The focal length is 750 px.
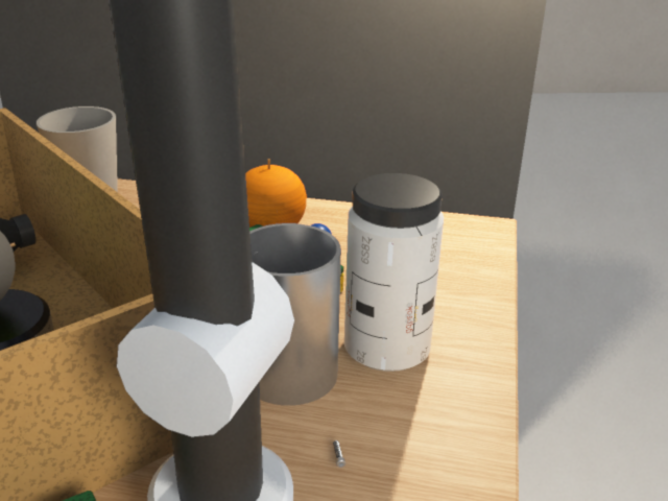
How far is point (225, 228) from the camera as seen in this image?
1.061 feet

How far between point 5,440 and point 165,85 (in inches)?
9.26

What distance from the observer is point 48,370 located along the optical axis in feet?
1.322

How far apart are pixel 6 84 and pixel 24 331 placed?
677 millimetres

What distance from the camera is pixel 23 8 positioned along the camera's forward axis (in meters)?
1.023

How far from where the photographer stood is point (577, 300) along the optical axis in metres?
1.802

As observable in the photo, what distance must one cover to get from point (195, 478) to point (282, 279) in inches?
5.60

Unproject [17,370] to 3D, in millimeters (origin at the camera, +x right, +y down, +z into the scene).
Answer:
(-168, 64, 390)

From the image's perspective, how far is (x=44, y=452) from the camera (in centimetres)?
42.3

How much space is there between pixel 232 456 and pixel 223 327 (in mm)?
82

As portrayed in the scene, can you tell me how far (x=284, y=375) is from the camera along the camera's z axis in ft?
1.708

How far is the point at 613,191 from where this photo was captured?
2335 mm

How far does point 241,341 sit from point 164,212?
7.3 cm

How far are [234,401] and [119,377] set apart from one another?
0.128 meters

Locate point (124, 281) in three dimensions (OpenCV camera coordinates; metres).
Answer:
(-0.166, 0.024, 0.586)

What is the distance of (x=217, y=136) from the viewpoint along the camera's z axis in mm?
303

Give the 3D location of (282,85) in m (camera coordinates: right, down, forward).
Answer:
(-0.070, -0.222, 1.003)

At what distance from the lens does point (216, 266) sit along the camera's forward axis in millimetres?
329
